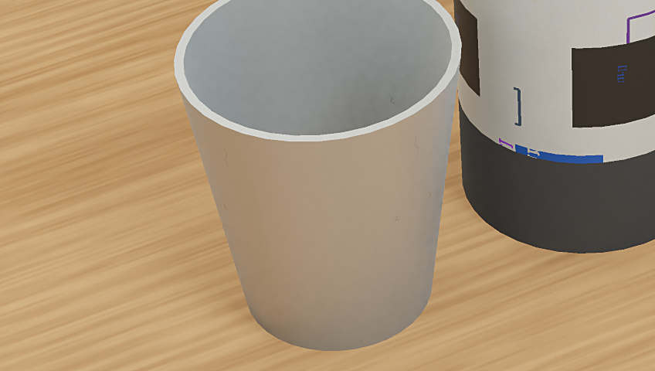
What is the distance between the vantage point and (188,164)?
89.5 centimetres

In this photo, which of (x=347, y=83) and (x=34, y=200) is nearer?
(x=347, y=83)

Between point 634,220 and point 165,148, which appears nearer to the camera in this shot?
point 634,220

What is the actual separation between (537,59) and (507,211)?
71mm

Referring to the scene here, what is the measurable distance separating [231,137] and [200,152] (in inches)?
1.32

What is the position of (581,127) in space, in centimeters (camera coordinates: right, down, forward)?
(8.4, -1.9, 80.6)

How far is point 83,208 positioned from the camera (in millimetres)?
880

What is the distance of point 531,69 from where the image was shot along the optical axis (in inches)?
31.37

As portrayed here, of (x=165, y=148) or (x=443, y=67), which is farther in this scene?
(x=165, y=148)

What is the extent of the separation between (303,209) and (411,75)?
0.247 feet

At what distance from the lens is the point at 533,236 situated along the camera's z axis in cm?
84.3

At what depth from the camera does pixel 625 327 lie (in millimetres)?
811

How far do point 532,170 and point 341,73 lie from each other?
0.238 feet

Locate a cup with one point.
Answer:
(330, 197)

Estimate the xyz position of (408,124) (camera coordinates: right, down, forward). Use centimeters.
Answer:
(2.5, -1.9, 74.7)

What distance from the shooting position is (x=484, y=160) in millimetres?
839

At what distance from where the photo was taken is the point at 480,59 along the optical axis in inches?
31.97

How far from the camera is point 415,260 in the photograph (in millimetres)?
797
